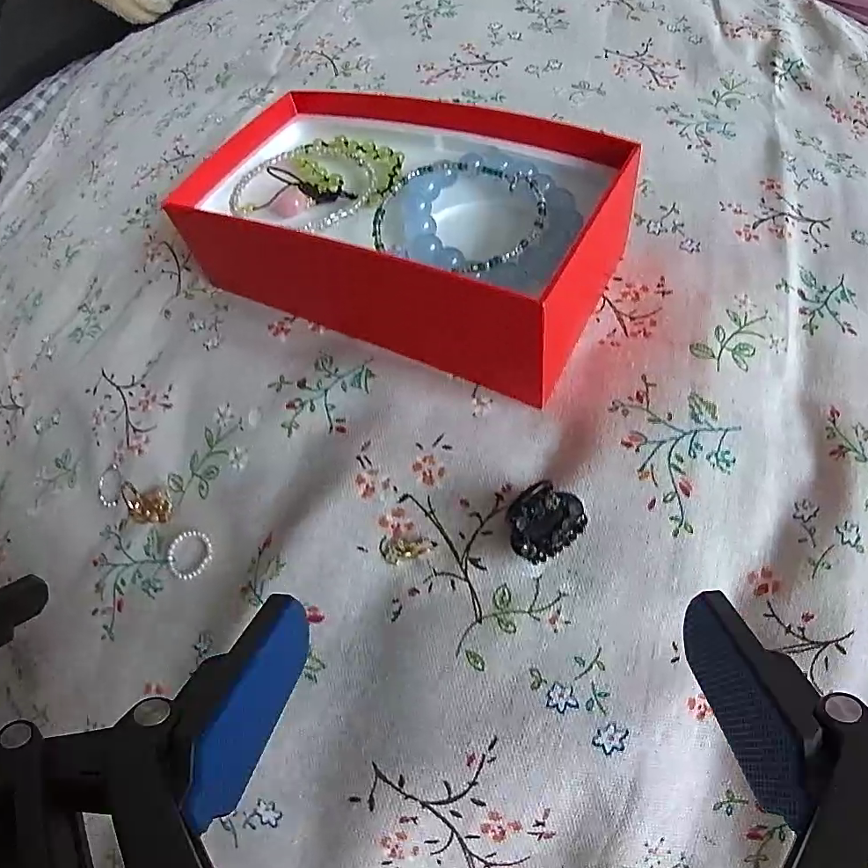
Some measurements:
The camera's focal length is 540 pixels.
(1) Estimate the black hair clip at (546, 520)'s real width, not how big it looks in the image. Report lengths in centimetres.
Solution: The real-world width of the black hair clip at (546, 520) is close to 2.3 centimeters.
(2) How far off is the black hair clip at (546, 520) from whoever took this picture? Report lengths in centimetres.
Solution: As far as I can tell, the black hair clip at (546, 520) is 15.3 centimeters from the camera.
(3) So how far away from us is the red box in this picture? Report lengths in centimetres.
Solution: As far as I can tell, the red box is 16.2 centimeters from the camera.
